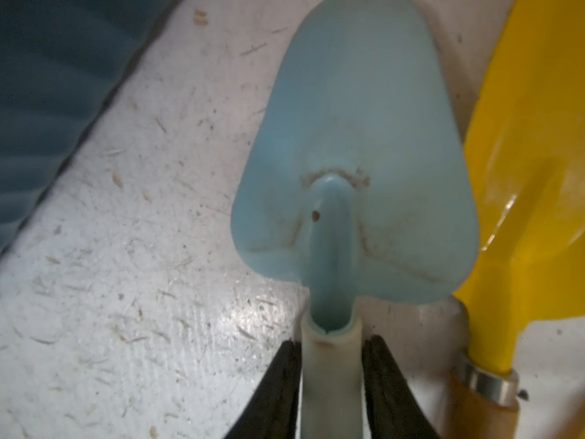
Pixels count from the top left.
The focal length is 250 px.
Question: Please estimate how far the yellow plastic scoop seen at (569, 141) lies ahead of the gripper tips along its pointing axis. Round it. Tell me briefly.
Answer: 1cm from the fingertips.

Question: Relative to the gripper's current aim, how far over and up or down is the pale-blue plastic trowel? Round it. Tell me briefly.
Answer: 1cm to the right and 7cm up, roughly.

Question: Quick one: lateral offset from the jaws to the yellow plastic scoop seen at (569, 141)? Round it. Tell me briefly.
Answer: Estimate: 7cm to the right.

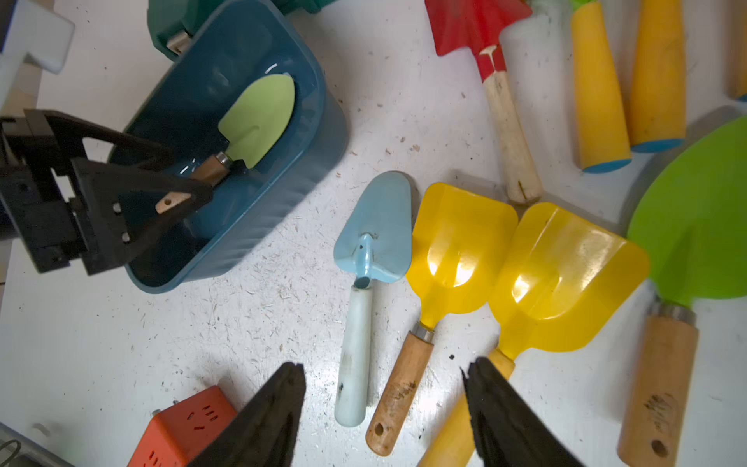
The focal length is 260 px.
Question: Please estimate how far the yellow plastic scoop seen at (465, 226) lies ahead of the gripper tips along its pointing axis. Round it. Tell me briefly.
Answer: 11cm from the fingertips.

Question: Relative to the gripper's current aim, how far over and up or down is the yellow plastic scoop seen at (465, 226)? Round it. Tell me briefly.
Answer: 6cm to the right and 0cm up, roughly.

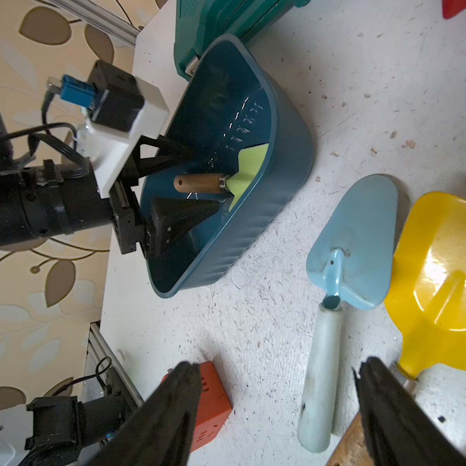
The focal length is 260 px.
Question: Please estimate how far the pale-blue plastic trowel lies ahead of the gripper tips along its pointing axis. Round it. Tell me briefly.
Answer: 9cm from the fingertips.

